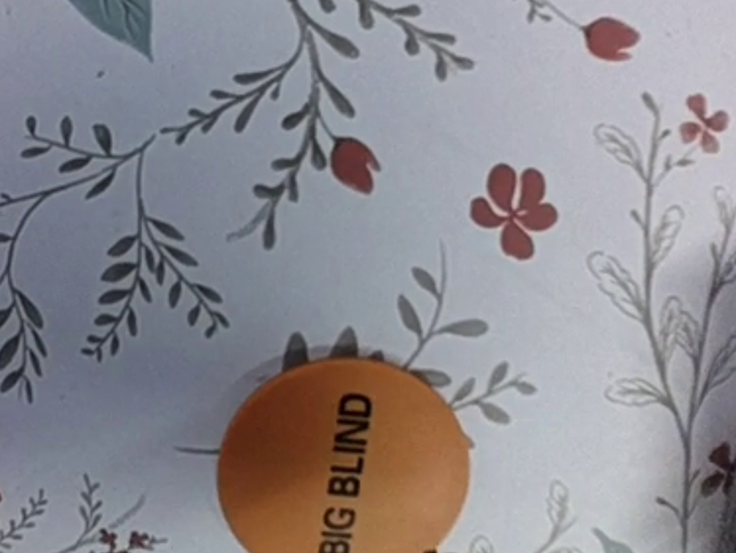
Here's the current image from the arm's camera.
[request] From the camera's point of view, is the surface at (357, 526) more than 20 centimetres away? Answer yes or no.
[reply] no
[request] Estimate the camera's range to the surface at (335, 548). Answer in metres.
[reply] 0.123 metres
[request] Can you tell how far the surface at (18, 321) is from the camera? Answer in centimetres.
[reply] 11.8 centimetres
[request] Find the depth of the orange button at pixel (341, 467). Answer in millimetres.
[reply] 120 millimetres
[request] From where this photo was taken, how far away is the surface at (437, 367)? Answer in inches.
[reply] 4.9 inches
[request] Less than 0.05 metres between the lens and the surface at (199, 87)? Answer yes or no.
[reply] no
